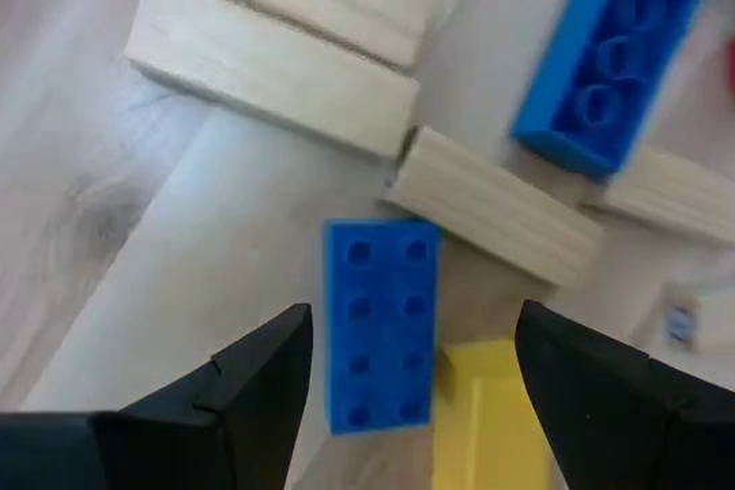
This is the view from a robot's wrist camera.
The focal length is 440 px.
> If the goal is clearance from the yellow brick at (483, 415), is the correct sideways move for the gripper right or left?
left
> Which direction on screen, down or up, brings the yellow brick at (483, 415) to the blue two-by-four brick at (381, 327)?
up
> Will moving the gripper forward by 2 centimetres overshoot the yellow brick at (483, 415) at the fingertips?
yes
